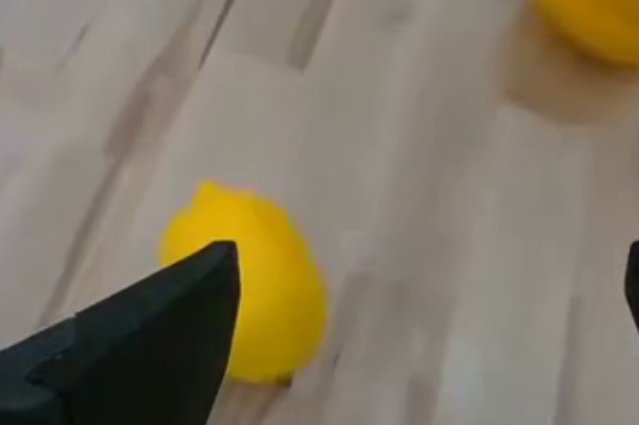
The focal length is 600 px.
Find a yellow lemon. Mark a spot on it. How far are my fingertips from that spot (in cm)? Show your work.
Where the fingertips would meet: at (438, 267), depth: about 11.0 cm
Yellow lemon: at (234, 214), depth: about 19.3 cm
Ahead = object depth - fingertip depth = 19.3 - 11.0 = 8.3 cm
Right of the fingertips: about -5.7 cm
Down from the fingertips: about -0.2 cm
Distance = sqrt(ahead^2 + right^2 + down^2) = sqrt(8.3^2 + (-5.7)^2 + (-0.2)^2) = 10.1 cm
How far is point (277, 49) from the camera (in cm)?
27.2
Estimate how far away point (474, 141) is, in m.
0.262
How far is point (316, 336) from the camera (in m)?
0.194
